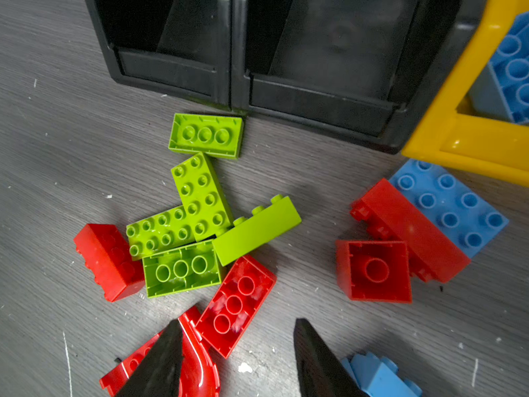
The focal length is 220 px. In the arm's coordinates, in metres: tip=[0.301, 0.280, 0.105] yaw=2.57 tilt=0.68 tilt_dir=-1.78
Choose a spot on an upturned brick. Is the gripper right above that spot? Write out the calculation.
Upturned brick: at (234, 304)
Going straight down, the gripper lands at: (265, 292)
Error right in the image ≈ -0.023 m
Error up in the image ≈ -0.009 m
Image right, in the arm's axes = (cos(yaw), sin(yaw)) = (cos(2.57), sin(2.57)) = (-0.841, 0.541)
Image up, in the arm's axes = (-sin(yaw), cos(yaw)) = (-0.541, -0.841)
Move = error right × image right + error up × image up = -0.023 × (-0.841, 0.541) + (-0.009) × (-0.541, -0.841) = (0.024, -0.005) m
New position = tip + move = (0.301, 0.280) + (0.024, -0.005) = (0.325, 0.275) m
Length of the move = √(0.024² + (-0.005)²) = 0.025 m
Lined up (within 0.02 m)? 0.025 ≥ 0.02, so no
